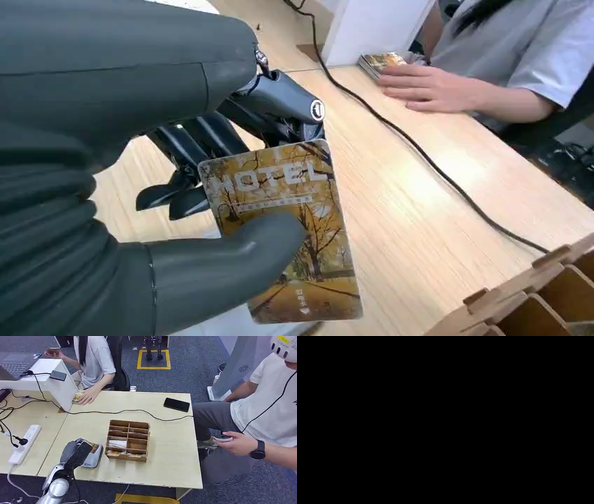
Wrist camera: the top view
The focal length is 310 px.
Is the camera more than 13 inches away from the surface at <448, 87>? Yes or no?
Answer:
Yes.
